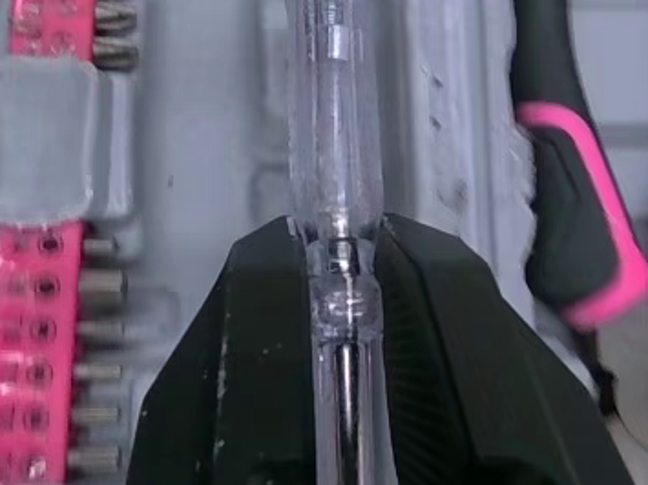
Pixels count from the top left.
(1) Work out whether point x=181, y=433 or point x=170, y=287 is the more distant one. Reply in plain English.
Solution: In this photo, of point x=181, y=433 and point x=170, y=287, the more distant one is point x=170, y=287.
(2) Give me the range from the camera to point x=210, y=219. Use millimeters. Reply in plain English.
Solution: The range from the camera to point x=210, y=219 is 139 mm.
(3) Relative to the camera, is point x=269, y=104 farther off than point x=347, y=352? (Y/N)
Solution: Y
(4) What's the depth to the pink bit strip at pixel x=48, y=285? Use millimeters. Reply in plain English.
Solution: The pink bit strip at pixel x=48, y=285 lies at roughly 127 mm from the camera.
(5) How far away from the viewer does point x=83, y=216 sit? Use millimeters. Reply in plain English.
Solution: In camera coordinates, point x=83, y=216 has a depth of 128 mm.
